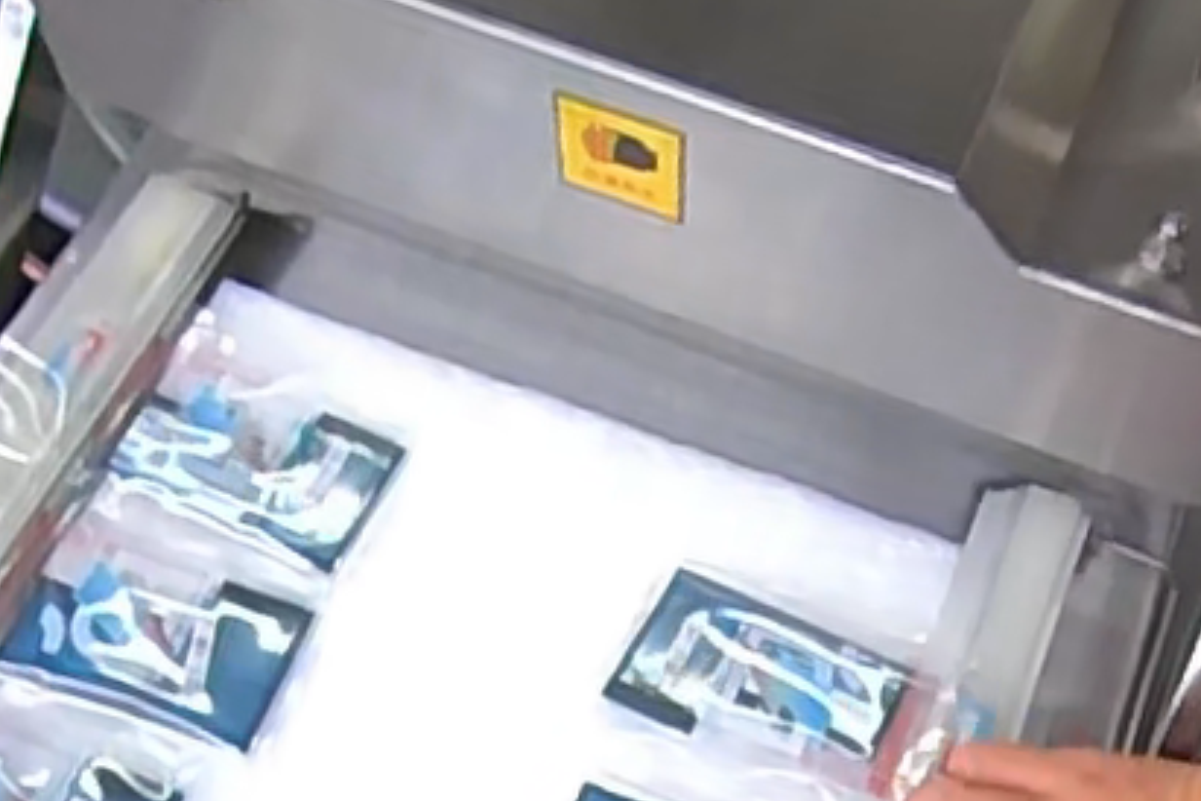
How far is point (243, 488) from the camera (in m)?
0.655
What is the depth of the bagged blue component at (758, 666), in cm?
62.4
